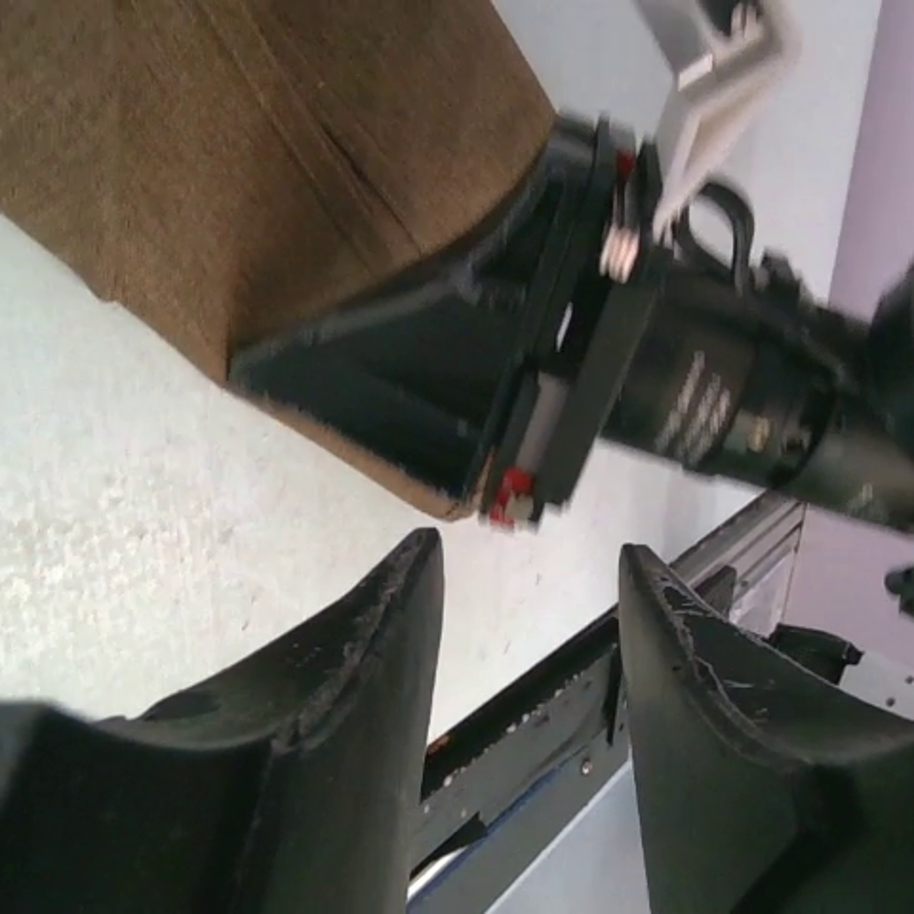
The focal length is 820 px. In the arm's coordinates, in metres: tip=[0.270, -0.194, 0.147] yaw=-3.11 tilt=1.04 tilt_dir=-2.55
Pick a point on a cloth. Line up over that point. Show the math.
Cloth: pixel (240, 151)
Spot straight below the gripper: (111, 411)
Offset right in the picture ≈ 0.049 m
Offset up in the picture ≈ 0.064 m
Picture right, in the arm's axes = (cos(yaw), sin(yaw)) = (cos(-3.11), sin(-3.11)) = (-1.000, -0.032)
Picture up, in the arm's axes = (-sin(yaw), cos(yaw)) = (0.032, -1.000)
Move = offset right × picture right + offset up × picture up = 0.049 × (-1.000, -0.032) + 0.064 × (0.032, -1.000) = (-0.047, -0.066) m
New position = tip + move = (0.270, -0.194) + (-0.047, -0.066) = (0.223, -0.260) m
Distance to move = √((-0.047)² + (-0.066)²) = 0.081 m
Lined up to begin with (within 0.02 m)? 0.081 ≥ 0.02, so no
